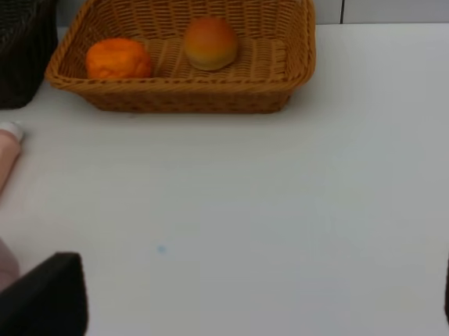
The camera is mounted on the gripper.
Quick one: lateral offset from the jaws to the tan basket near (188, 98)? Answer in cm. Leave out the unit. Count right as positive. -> -6.9
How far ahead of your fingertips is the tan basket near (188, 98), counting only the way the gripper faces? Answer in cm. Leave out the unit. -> 39.8
